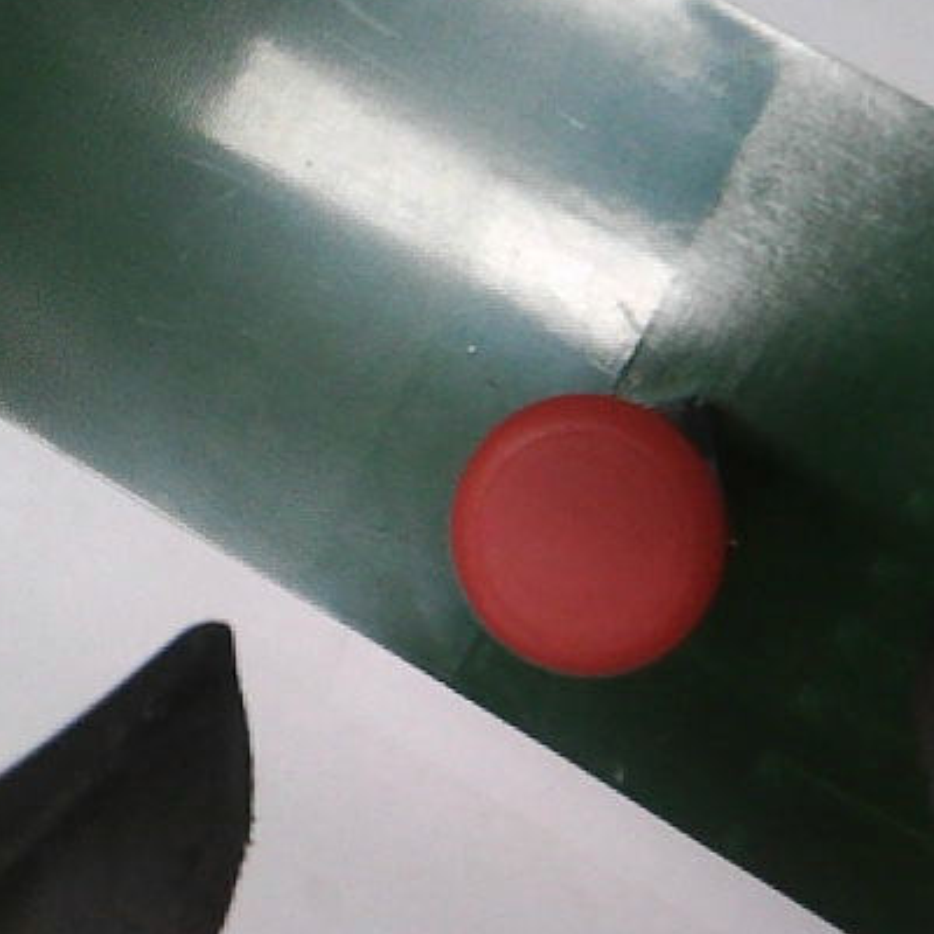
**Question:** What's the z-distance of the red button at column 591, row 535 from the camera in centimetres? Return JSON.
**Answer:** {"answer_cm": 12.0}

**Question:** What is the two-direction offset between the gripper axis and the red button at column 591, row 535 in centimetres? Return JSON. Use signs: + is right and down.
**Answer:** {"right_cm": -0.1, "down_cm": -1.4}

